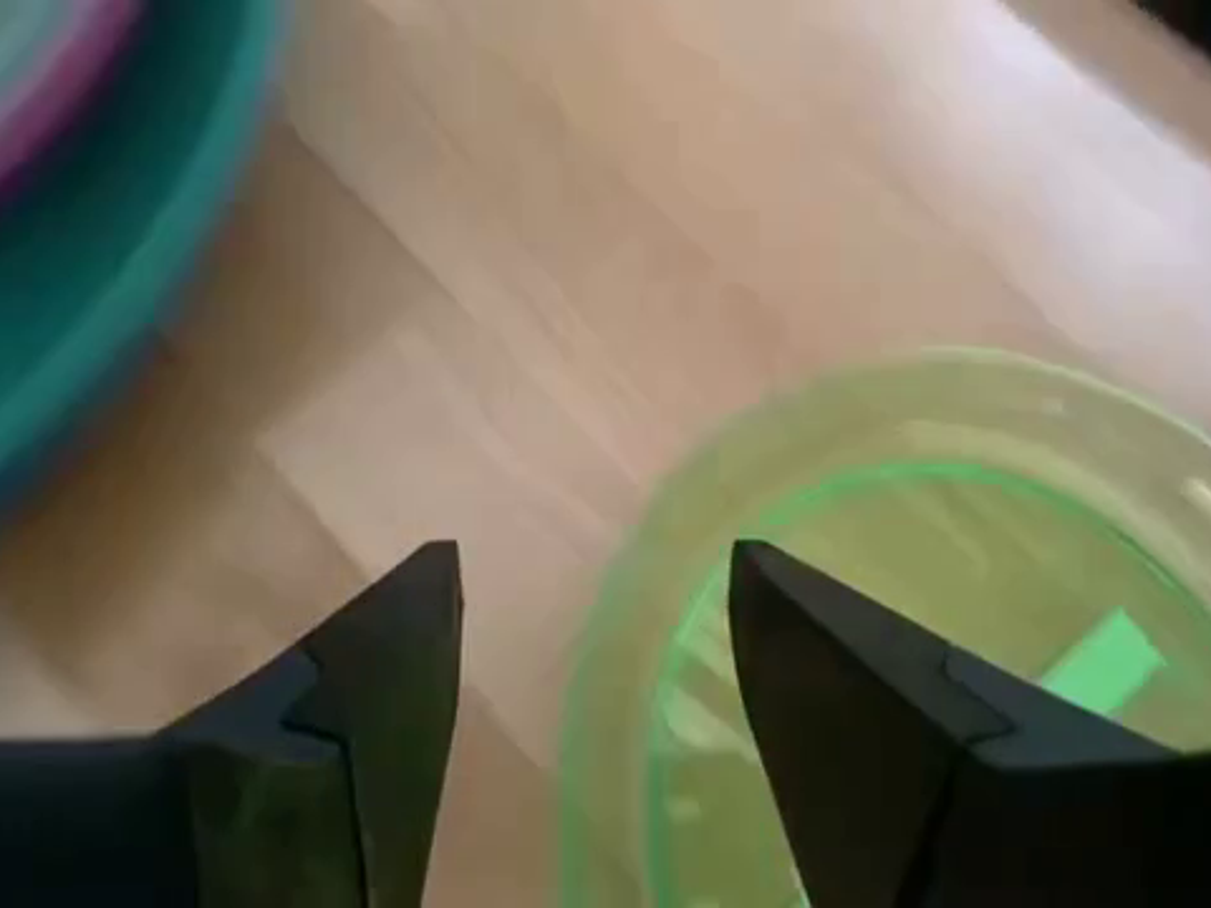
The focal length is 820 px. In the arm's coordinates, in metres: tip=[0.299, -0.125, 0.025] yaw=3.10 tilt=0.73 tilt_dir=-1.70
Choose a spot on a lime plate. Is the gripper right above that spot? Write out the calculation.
Lime plate: pixel (947, 606)
Spot straight below the gripper: (565, 624)
Gap right in the image ≈ 0.070 m
Gap up in the image ≈ 0.006 m
Image right, in the arm's axes = (cos(yaw), sin(yaw)) = (cos(3.10), sin(3.10)) = (-0.999, 0.042)
Image up, in the arm's axes = (-sin(yaw), cos(yaw)) = (-0.042, -0.999)
Move = gap right × image right + gap up × image up = 0.070 × (-0.999, 0.042) + 0.006 × (-0.042, -0.999) = (-0.070, -0.003) m
Target = tip + move = (0.299, -0.125) + (-0.070, -0.003) = (0.229, -0.128) m
Distance to move = √((-0.070)² + (-0.003)²) = 0.070 m
Lined up (within 0.02 m)? 0.070 ≥ 0.02, so no
